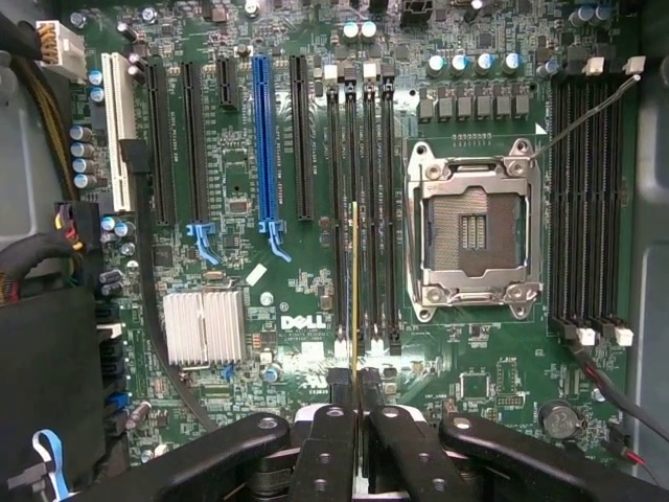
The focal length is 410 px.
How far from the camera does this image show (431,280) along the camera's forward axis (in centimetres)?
23.6

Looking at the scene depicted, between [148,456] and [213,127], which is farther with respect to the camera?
[148,456]

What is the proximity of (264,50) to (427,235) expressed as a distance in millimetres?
140

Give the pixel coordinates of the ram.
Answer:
[355,303]

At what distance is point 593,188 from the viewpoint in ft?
0.742

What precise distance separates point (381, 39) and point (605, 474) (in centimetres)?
22.3

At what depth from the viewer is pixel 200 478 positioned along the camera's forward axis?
82 mm

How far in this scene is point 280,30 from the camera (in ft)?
0.756

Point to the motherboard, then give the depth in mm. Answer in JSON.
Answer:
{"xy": [293, 283], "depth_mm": 244}

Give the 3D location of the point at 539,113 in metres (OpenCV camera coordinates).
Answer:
(0.115, -0.080, 0.228)

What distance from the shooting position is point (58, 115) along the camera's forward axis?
8.87 inches

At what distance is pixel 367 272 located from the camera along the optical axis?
0.783 feet

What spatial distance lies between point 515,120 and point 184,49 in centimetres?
19.2

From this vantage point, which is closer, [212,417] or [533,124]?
[533,124]

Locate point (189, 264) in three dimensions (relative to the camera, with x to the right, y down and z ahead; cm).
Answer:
(-8.6, 0.5, 24.6)

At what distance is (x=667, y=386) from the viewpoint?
215mm

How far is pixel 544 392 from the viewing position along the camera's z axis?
0.804 feet
